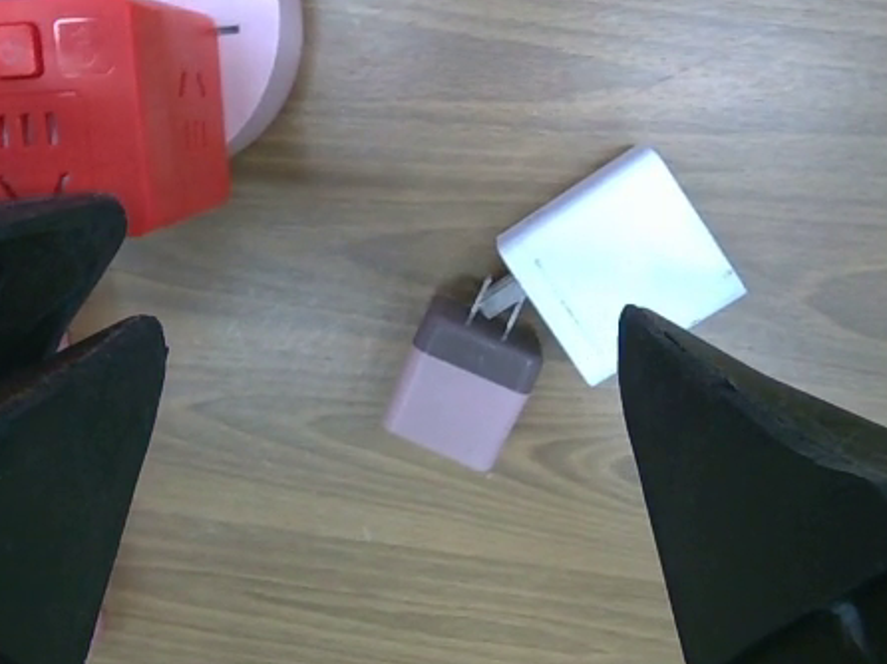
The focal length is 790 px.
(1) Someone sharing the camera's viewpoint is told to glance toward the red cube socket. With 12 o'clock straight ahead, should they glance nearer 3 o'clock or 9 o'clock?
Solution: 9 o'clock
(2) Want the red cube socket farther from the image centre? Push it from which side, right or left?
Solution: right
